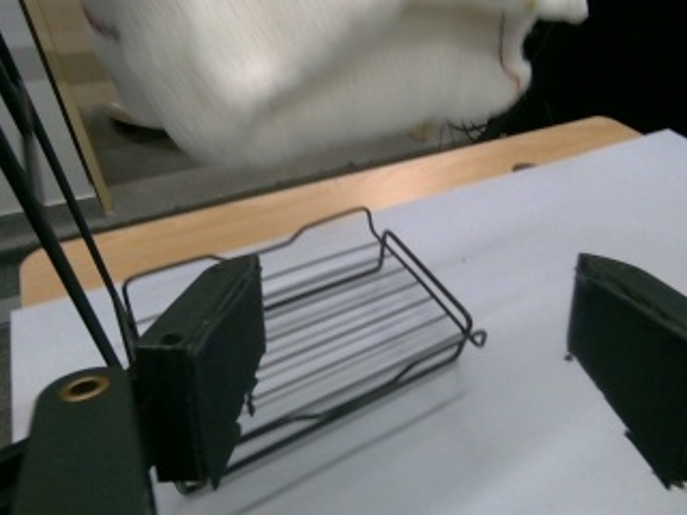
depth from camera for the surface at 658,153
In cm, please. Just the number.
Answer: 60.7
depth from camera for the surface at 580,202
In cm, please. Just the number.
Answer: 50.2
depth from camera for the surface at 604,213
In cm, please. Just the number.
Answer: 49.1
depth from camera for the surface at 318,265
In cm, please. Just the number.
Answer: 40.4
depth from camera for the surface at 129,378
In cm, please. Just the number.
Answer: 6.7
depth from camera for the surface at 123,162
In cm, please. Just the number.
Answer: 160.3
